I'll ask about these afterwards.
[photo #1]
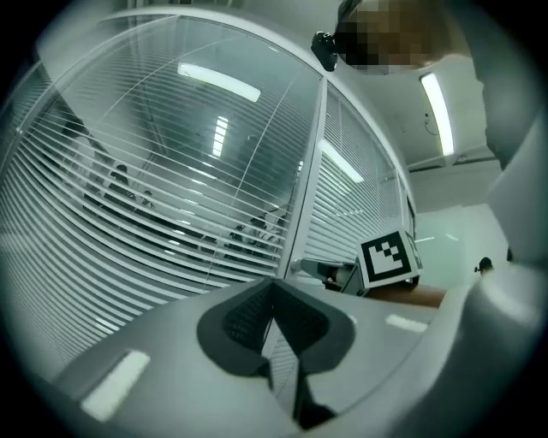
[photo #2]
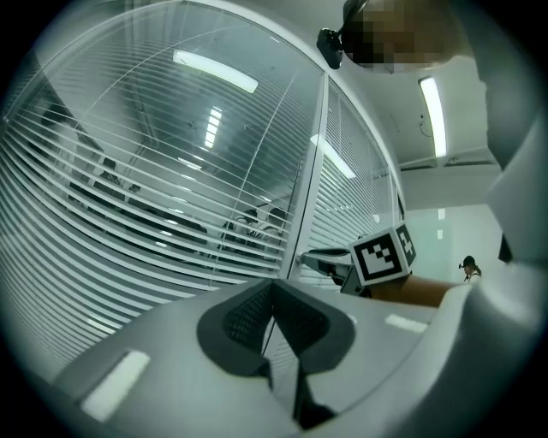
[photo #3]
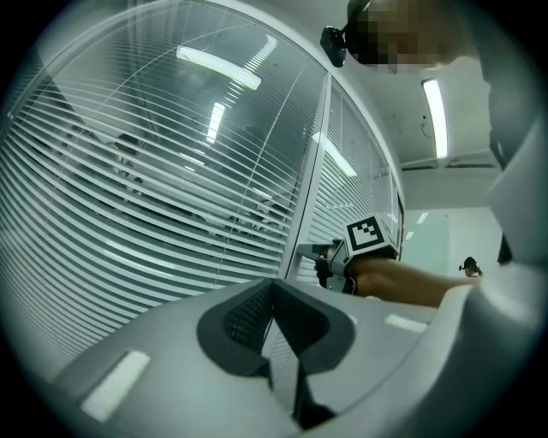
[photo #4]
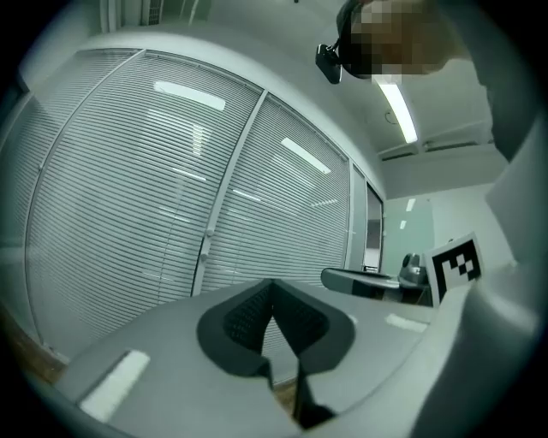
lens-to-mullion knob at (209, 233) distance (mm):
494
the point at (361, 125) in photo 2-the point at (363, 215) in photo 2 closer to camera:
point at (363, 215) in photo 2
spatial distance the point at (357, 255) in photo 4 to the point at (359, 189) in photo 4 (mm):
656
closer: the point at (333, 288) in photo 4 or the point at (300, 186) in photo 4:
point at (333, 288) in photo 4
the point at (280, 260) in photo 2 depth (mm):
284
